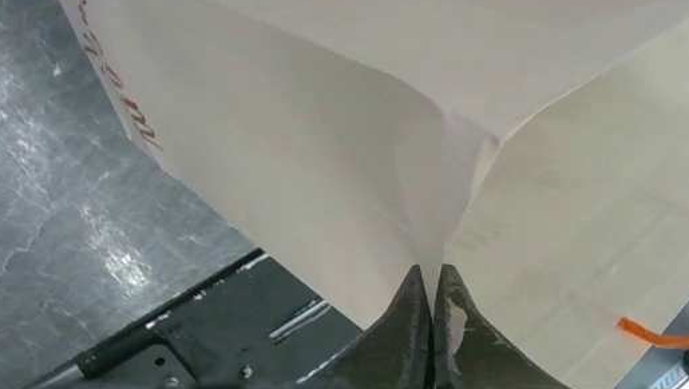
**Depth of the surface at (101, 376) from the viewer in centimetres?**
41.4

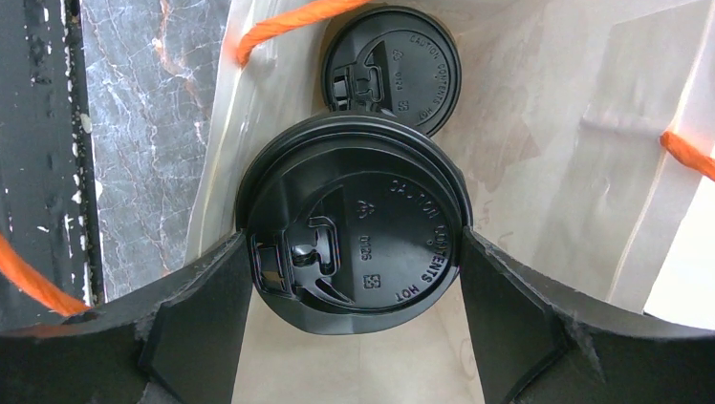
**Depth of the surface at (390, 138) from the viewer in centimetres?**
13.9

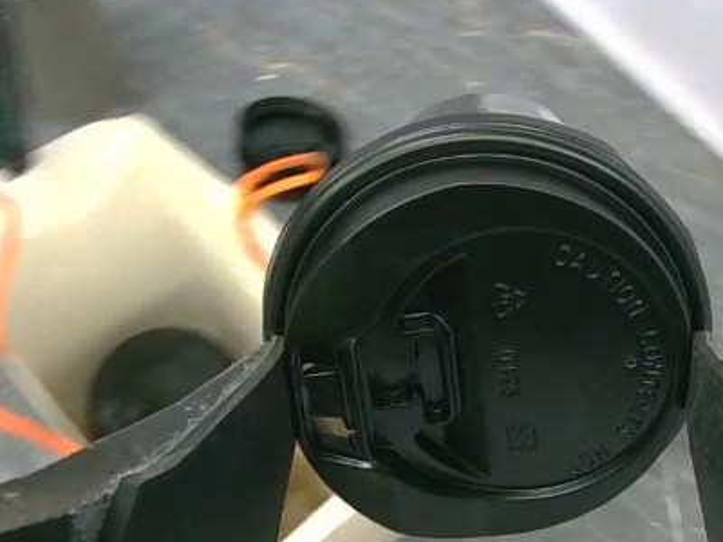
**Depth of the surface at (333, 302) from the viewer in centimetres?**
14.0

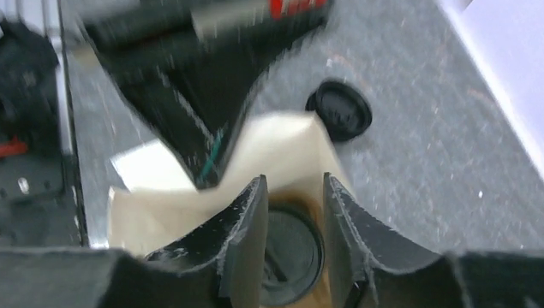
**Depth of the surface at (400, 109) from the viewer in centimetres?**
60.6

